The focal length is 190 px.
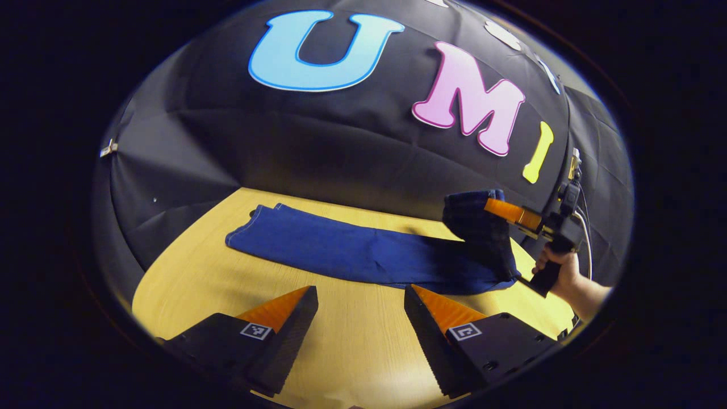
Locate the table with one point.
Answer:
(352, 352)

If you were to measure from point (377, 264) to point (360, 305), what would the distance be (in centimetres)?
11.6

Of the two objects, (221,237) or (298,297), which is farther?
(221,237)

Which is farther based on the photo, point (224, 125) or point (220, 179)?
point (220, 179)

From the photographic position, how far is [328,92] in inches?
12.48

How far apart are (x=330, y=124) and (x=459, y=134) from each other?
338 millimetres

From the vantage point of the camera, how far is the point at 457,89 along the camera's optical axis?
0.315 metres

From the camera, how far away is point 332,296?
282 millimetres

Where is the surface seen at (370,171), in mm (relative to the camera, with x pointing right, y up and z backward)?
(20, 111, -484)

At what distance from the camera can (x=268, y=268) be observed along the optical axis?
29.3 centimetres

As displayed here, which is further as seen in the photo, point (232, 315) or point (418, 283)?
point (418, 283)

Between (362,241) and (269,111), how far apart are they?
0.427 meters

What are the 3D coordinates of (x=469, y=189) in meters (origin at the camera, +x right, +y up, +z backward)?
(0.363, 0.071, -0.536)

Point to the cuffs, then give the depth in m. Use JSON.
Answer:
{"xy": [250, 227], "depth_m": 0.355}

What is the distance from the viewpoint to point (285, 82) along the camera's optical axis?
0.923 ft

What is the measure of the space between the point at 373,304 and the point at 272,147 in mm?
466

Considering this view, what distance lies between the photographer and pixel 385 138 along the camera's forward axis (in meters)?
0.411

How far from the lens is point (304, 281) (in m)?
0.296

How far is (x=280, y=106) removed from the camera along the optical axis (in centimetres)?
32.6
